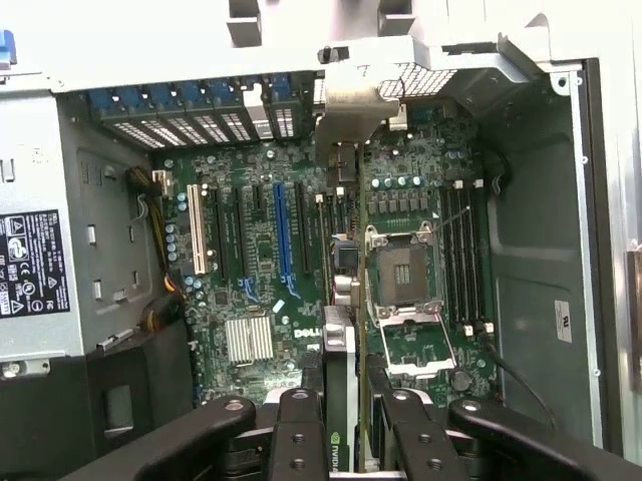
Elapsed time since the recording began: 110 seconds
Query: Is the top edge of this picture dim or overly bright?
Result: Overly bright
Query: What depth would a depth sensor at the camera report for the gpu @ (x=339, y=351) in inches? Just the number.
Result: 5.3
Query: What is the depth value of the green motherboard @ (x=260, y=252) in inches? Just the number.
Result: 15.4
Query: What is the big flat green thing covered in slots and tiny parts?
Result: A computer motherboard
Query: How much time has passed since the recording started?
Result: 110 seconds have passed since the recording started.
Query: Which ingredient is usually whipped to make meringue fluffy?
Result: Egg whites
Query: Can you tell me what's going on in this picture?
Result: A black gripper is holding a graphics card upright over the inside of an open desktop computer case.
